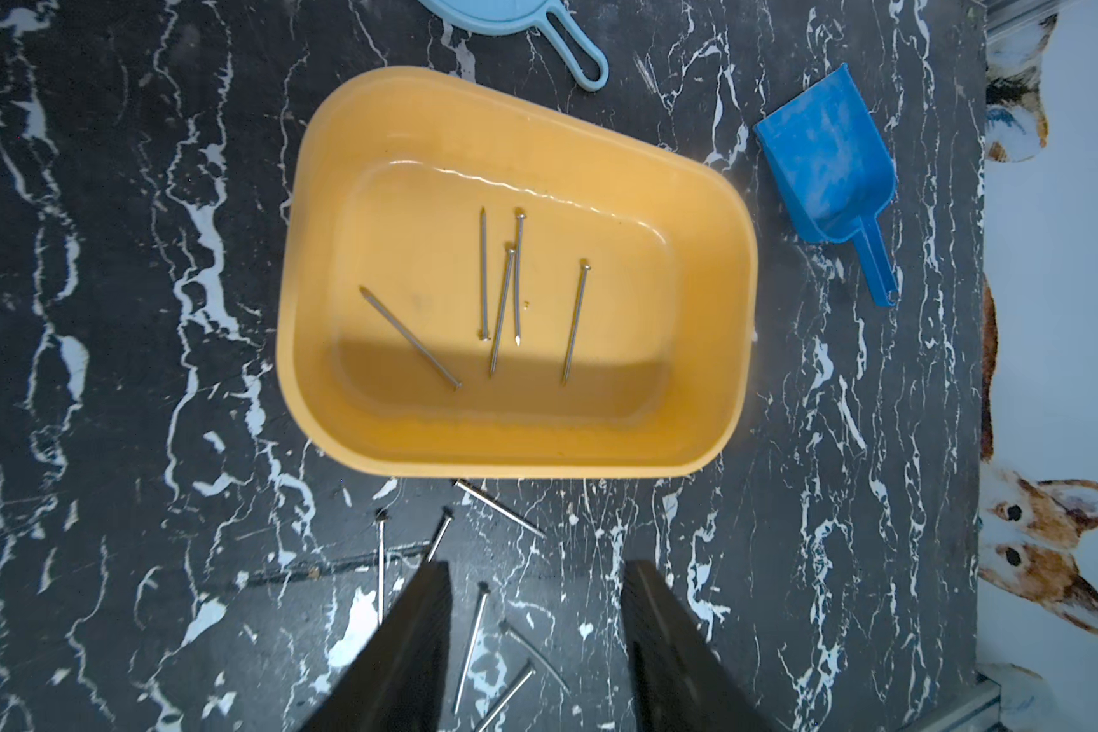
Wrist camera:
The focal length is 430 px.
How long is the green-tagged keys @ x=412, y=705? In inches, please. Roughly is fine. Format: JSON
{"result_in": null}
Give me a length estimate for the storage box @ x=314, y=234. In inches, please. Roughly is fine. Format: JSON
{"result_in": 10}
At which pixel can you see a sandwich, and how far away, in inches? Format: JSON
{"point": null, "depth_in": null}
